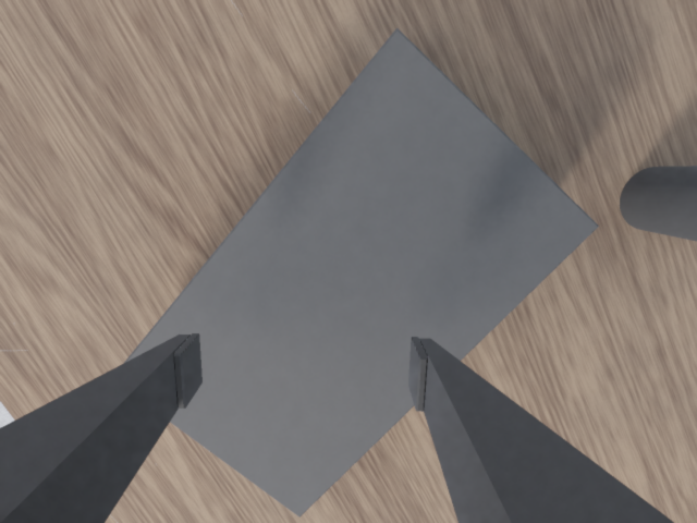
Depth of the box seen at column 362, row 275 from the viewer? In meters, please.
about 0.144 meters
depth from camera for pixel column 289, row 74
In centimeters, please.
about 17.2 centimeters
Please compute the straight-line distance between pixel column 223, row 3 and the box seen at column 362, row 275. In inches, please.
about 5.0 inches
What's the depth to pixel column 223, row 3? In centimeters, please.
about 16.6 centimeters
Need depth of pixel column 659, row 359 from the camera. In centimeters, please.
about 19.7 centimeters
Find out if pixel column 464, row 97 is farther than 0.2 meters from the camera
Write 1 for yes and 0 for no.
0
